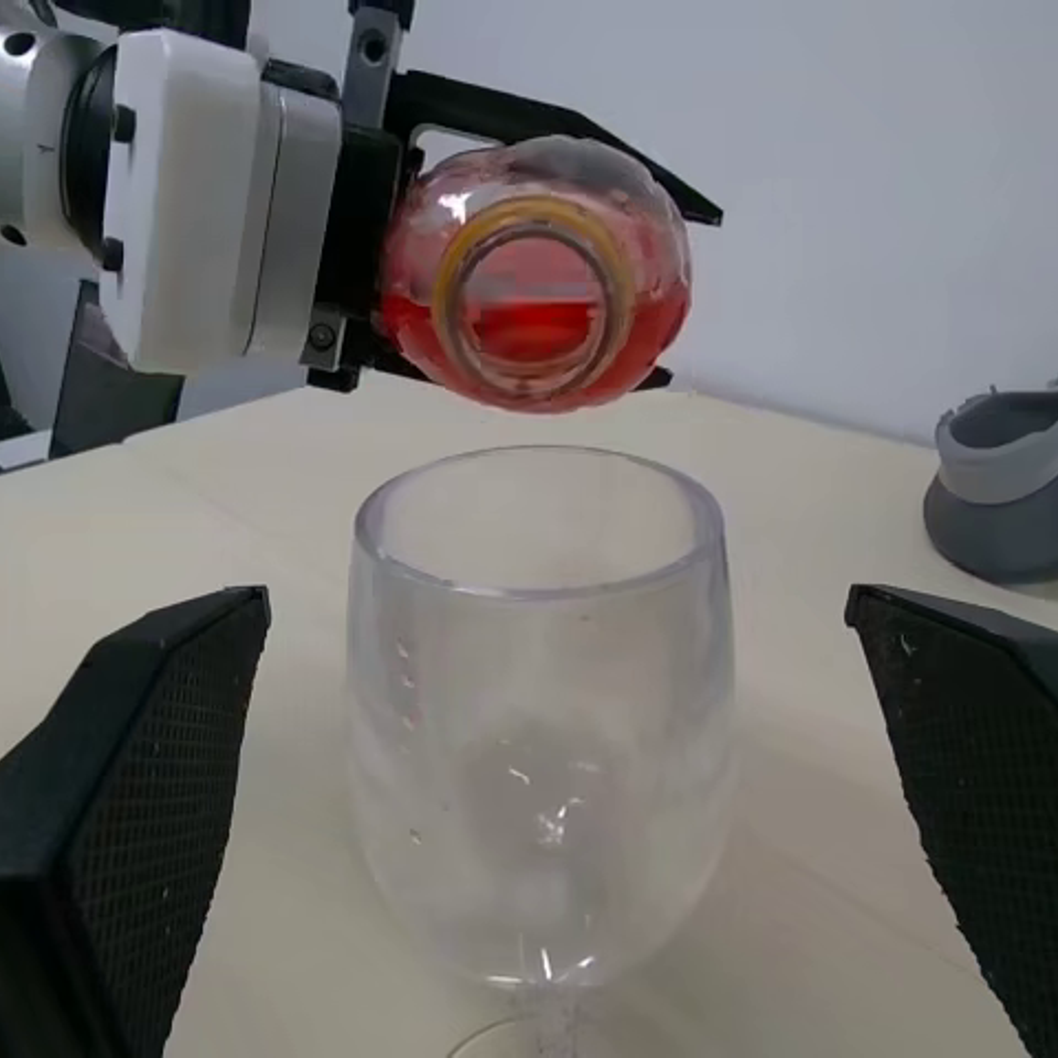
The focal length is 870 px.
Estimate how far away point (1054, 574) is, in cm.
41.1
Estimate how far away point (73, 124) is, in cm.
18.4
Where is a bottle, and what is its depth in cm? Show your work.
Location: (576, 329)
Opposite edges: (382, 274), (688, 274)
Span in the image = 688 − 382 = 306 px
Physical span ≈ 5.8 cm
Distance = focal length × physical span / span in the image = 870 × 5.8 / 306 = 16.5 cm
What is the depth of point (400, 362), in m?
0.189
